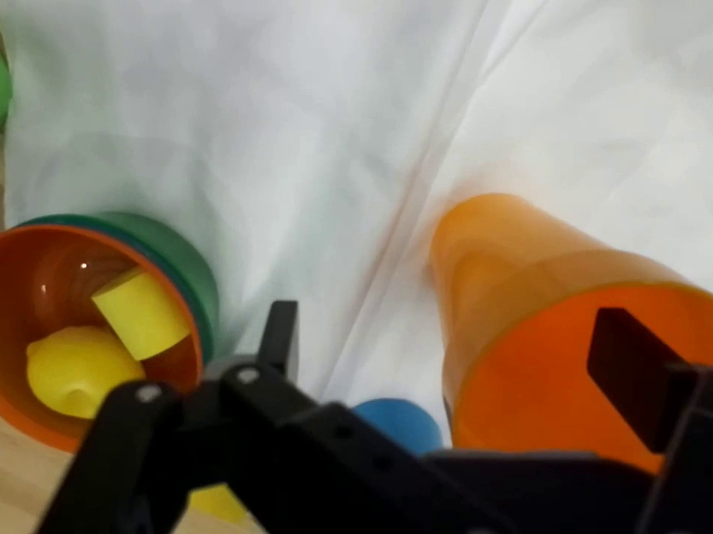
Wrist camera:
[request] How much is the distance from the green bowl at pixel x=189, y=271 to the orange bowl at pixel x=10, y=290?
[reply] About 9.7 centimeters
[request] How much is the distance from the lemon at pixel x=84, y=371 to the yellow chunk at pixel x=142, y=314?
[reply] About 4.5 centimeters
[request] How much is the distance from point x=404, y=396 to point x=649, y=272?
[reply] About 20.1 centimeters
